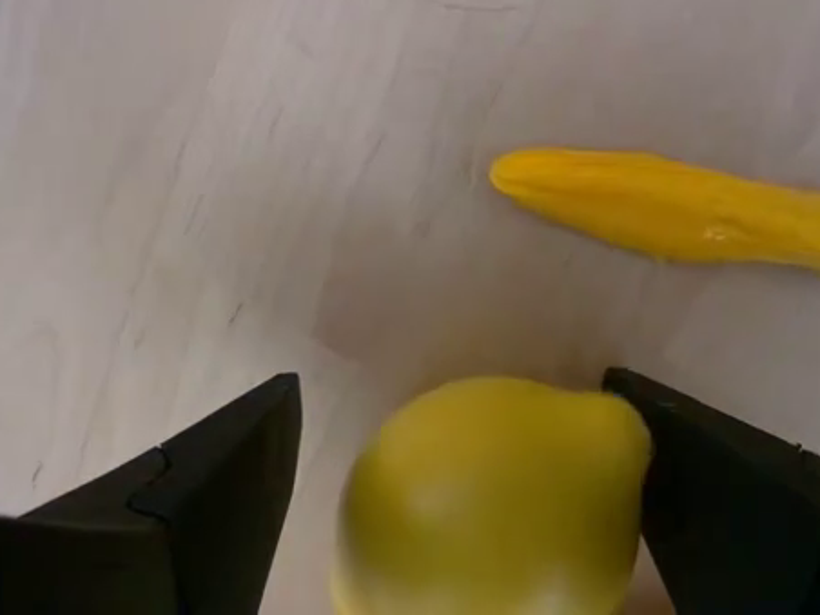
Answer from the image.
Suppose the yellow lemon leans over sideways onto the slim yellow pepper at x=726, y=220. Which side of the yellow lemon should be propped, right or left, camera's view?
Right.

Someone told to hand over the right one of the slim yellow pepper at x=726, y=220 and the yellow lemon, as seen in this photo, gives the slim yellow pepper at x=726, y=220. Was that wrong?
No.

